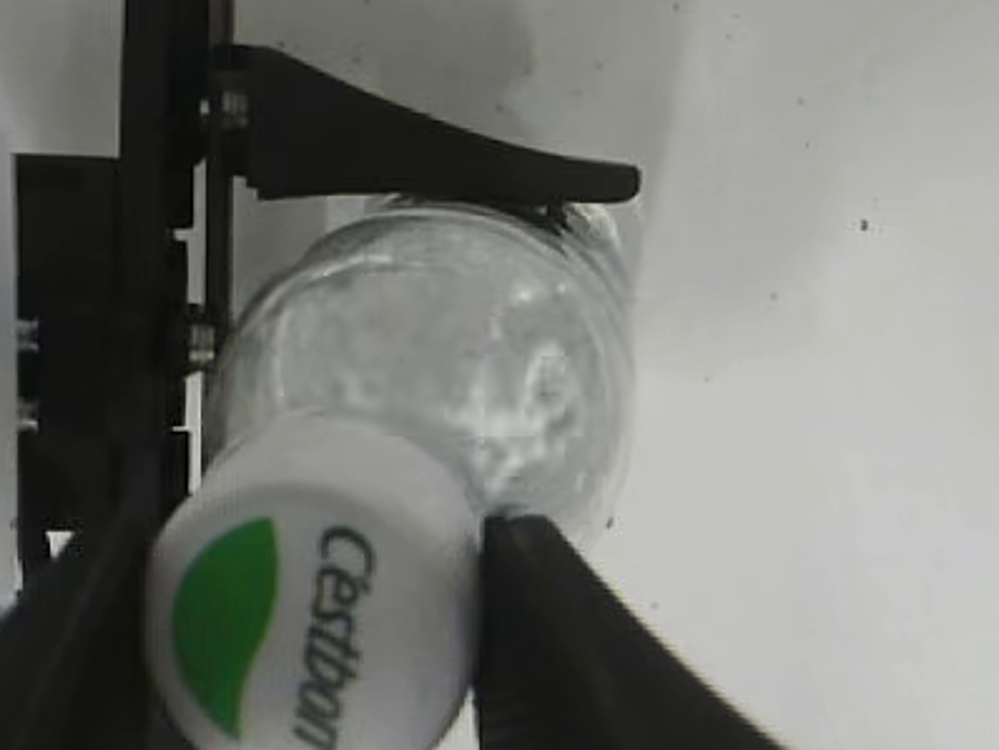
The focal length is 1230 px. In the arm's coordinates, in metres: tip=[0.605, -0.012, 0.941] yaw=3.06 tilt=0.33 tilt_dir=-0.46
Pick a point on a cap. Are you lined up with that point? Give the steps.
Cap: at (312, 635)
Going straight down, the gripper lands at: (318, 608)
Gap right in the picture ≈ 0.003 m
Gap up in the picture ≈ 0.004 m
Picture right, in the arm's axes = (cos(yaw), sin(yaw)) = (cos(3.06), sin(3.06)) = (-0.997, 0.082)
Picture up, in the arm's axes = (-sin(yaw), cos(yaw)) = (-0.082, -0.997)
Move = gap right × picture right + gap up × picture up = 0.003 × (-0.997, 0.082) + 0.004 × (-0.082, -0.997) = (-0.003, -0.004) m
Goal = tip + move = (0.605, -0.012) + (-0.003, -0.004) = (0.602, -0.016) m
Length of the move = √((-0.003)² + (-0.004)²) = 0.005 m
Lined up (within 0.02 m)? 0.005 < 0.02, so yes
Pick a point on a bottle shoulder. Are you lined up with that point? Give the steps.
Bottle shoulder: at (450, 332)
Going straight down, the gripper lands at: (318, 608)
Gap right in the picture ≈ 0.002 m
Gap up in the picture ≈ 0.012 m
Picture right, in the arm's axes = (cos(yaw), sin(yaw)) = (cos(3.06), sin(3.06)) = (-0.997, 0.082)
Picture up, in the arm's axes = (-sin(yaw), cos(yaw)) = (-0.082, -0.997)
Move = gap right × picture right + gap up × picture up = 0.002 × (-0.997, 0.082) + 0.012 × (-0.082, -0.997) = (-0.003, -0.012) m
Goal = tip + move = (0.605, -0.012) + (-0.003, -0.012) = (0.602, -0.024) m
Length of the move = √((-0.003)² + (-0.012)²) = 0.012 m
Lined up (within 0.02 m)? 0.012 < 0.02, so yes
